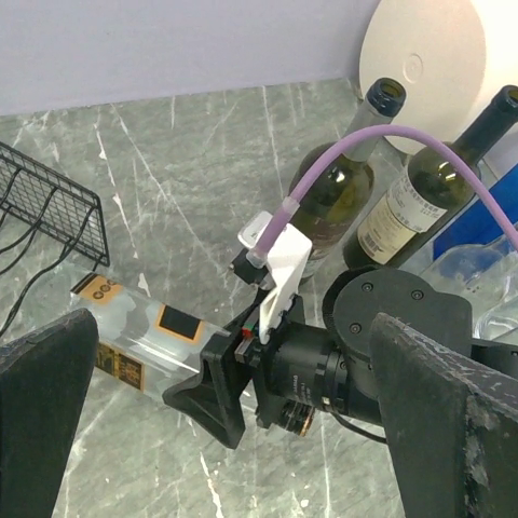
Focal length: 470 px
The remaining forward travel before the fingers are even with the wine bottle located at 337,199 is 9.3 inches.
The along-axis distance from the fingertips to the black cap located at 384,96 works out to 9.3 inches.
I need to move sideways to line up with the black cap located at 384,96, and the move is 4.1 inches to the right.
The wine bottle located at 337,199 is positioned to the gripper's right.
